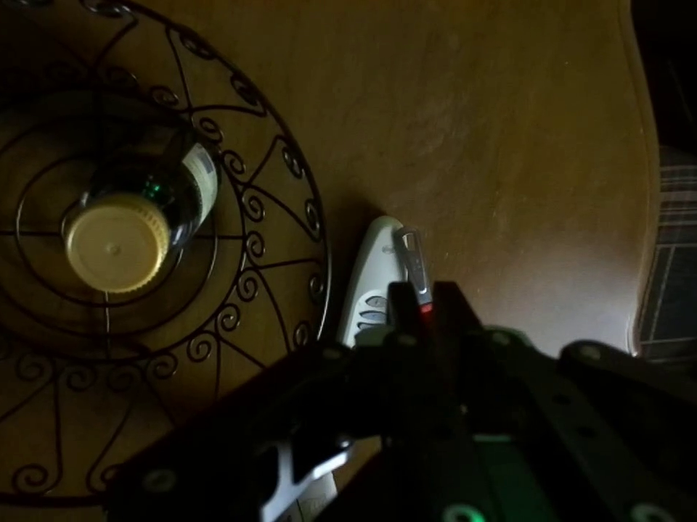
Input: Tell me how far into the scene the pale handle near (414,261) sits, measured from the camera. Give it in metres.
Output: The depth is 0.427 m.
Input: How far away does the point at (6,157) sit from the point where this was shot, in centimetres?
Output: It's about 35.7 cm away.
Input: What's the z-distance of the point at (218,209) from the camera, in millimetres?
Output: The camera is 403 mm from the point at (218,209).
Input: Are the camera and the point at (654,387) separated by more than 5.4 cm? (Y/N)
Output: Y
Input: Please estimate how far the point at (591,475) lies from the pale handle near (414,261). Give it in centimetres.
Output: Looks like 35.2 cm.
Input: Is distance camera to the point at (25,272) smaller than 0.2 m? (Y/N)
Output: N
